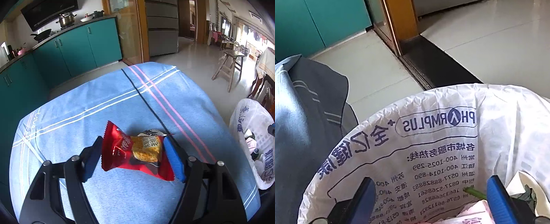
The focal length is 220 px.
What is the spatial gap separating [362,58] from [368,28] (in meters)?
0.48

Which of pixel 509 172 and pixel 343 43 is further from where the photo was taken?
pixel 343 43

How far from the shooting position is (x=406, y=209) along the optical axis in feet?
0.84

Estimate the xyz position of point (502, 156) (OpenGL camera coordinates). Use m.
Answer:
(0.109, -0.054, -0.245)

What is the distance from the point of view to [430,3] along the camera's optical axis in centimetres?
156.5

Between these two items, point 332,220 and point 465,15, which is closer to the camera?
point 332,220

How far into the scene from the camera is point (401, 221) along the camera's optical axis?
25.2 centimetres

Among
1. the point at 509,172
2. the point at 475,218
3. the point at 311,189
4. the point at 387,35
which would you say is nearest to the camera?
the point at 311,189

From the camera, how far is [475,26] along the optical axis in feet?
4.49

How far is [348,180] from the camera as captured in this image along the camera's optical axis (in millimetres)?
201

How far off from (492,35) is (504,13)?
0.41 meters

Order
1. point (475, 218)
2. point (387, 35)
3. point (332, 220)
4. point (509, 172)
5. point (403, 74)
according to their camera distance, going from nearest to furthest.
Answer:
1. point (332, 220)
2. point (475, 218)
3. point (509, 172)
4. point (403, 74)
5. point (387, 35)

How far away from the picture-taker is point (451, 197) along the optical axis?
282mm

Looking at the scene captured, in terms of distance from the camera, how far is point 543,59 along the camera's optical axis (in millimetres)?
969

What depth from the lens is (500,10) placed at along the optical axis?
4.964ft

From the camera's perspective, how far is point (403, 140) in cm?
23.6

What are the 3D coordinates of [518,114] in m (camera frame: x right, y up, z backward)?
(0.106, -0.001, -0.200)

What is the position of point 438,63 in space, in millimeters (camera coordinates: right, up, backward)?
(133, 255, -1116)

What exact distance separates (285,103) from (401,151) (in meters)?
0.17

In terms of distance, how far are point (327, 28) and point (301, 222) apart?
169.5 centimetres

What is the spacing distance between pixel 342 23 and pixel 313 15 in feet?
0.82

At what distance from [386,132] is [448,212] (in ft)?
0.53
